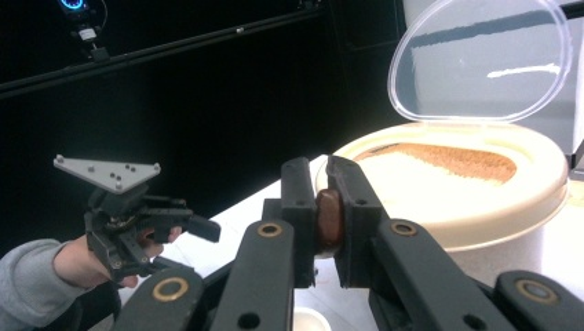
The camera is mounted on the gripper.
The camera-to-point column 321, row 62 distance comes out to 1.5 m.
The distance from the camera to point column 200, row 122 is 1.2 m.
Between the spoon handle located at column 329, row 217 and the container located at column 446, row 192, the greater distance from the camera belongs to the container.
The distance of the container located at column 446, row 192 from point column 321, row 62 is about 1.4 m.
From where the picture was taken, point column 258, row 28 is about 1.3 m away.
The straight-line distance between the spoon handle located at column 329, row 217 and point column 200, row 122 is 1.2 m.
